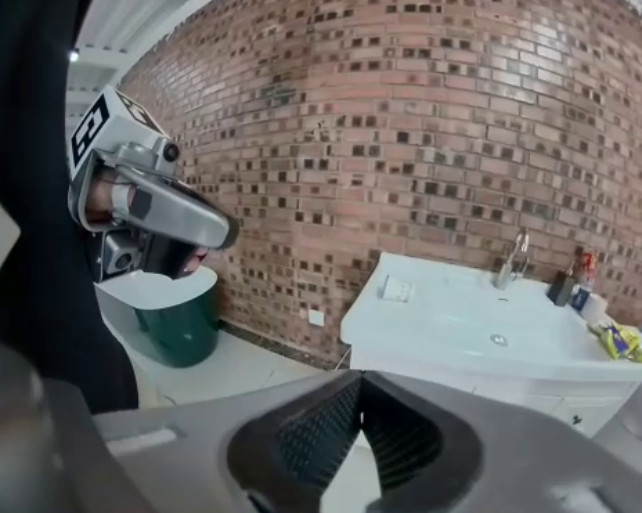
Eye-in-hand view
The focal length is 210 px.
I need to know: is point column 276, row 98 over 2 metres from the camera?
no

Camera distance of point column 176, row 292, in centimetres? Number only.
114.0

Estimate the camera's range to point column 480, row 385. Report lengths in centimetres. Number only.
37.8

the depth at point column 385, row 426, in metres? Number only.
0.077

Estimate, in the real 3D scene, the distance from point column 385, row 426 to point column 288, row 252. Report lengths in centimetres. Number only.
105.0

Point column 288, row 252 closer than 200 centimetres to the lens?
yes

